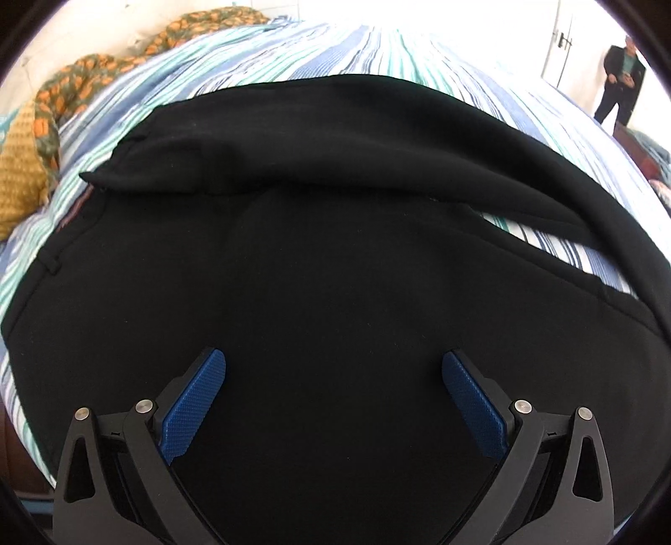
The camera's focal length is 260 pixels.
[request] What is the depth value of the spot at pixel (251, 405)? A rough figure will do. Say it as you would aloud.
[reply] ninety-eight millimetres
[request] Check whether the spot at pixel (328, 485) lies at a greater depth than the spot at pixel (224, 240). True or false?
[reply] false
[request] Which is closer to where the photo was taken from, the spot at pixel (429, 180) or the spot at pixel (316, 425)?
[reply] the spot at pixel (316, 425)
[request] What's nearer the camera in this picture, the spot at pixel (193, 190) or the spot at pixel (440, 445)?
[reply] the spot at pixel (440, 445)
[request] How far from the spot at pixel (193, 190) is the spot at pixel (251, 405)? A rough figure will do. Say it as you would aloud.
[reply] one hundred thirty-eight millimetres
